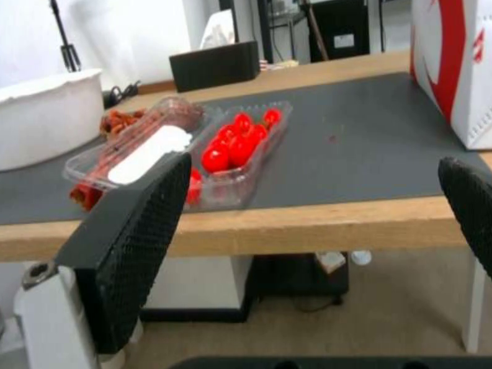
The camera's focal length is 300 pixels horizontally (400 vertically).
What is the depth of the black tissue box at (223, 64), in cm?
83.0
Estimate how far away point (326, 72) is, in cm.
72.6
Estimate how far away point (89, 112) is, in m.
0.569
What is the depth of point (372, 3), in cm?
261.1
